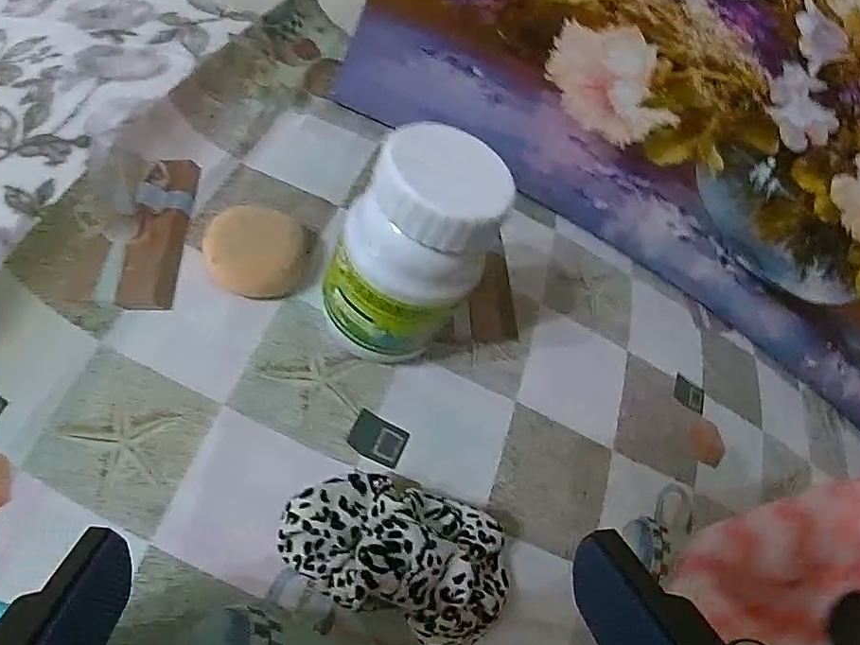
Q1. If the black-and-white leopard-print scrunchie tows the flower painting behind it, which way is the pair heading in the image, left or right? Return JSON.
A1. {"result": "left"}

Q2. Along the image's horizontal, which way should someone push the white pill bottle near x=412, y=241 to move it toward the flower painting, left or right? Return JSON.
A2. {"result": "right"}

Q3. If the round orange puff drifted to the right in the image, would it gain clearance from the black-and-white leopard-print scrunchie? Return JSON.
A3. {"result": "no"}

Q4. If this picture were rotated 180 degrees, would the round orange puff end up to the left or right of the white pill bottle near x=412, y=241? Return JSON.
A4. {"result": "right"}

